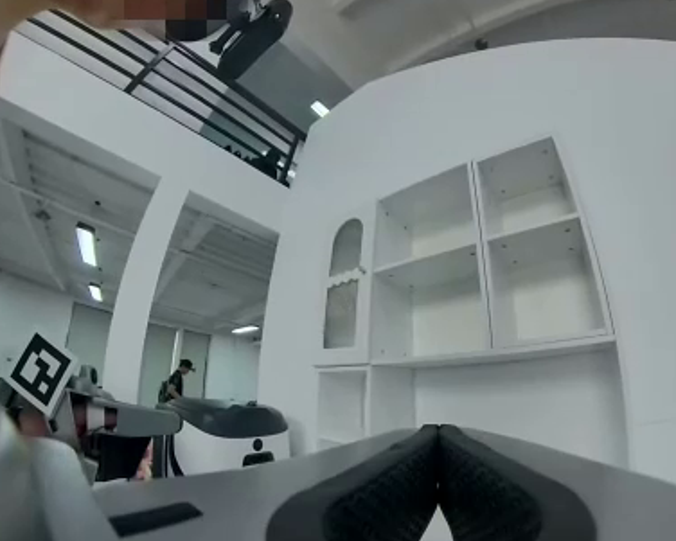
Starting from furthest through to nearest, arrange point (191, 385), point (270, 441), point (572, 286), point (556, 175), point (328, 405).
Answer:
point (191, 385), point (270, 441), point (328, 405), point (556, 175), point (572, 286)

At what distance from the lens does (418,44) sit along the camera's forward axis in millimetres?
3998

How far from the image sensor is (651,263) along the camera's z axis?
0.439m

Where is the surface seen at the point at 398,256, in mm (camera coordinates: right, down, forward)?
(242, -61, 1100)

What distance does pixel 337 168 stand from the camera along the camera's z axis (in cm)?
204.5

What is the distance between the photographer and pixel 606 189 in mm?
605

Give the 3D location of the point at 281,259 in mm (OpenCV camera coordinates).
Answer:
(-435, -83, 2182)

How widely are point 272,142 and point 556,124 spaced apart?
8.945 feet

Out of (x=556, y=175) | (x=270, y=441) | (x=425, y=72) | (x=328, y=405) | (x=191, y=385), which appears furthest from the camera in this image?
(x=191, y=385)

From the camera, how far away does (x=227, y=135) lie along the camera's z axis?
2603 mm

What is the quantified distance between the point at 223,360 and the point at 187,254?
13.831 ft

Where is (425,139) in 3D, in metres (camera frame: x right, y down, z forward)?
(0.451, -0.759, 1.420)

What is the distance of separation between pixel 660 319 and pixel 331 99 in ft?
15.962

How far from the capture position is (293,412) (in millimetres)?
1480

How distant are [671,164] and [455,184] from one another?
813mm

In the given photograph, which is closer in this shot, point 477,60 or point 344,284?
point 344,284

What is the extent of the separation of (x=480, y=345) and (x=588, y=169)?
0.779 meters

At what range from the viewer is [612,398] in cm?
43.6

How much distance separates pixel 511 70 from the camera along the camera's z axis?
3.766 ft

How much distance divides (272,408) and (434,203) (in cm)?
122.2

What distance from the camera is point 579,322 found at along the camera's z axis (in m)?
0.574

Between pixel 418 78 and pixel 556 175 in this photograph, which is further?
pixel 418 78

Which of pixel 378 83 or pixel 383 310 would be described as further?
pixel 378 83
